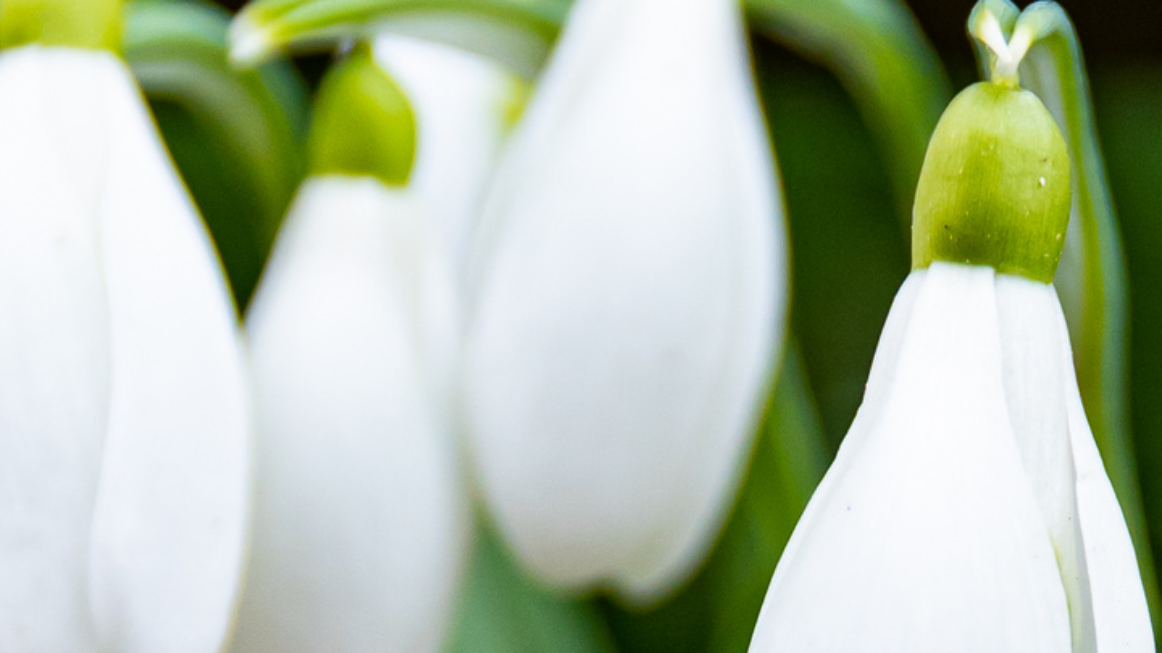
Say the depth of the white blossom at (58, 423). In inches, please. Number only.
Answer: 4
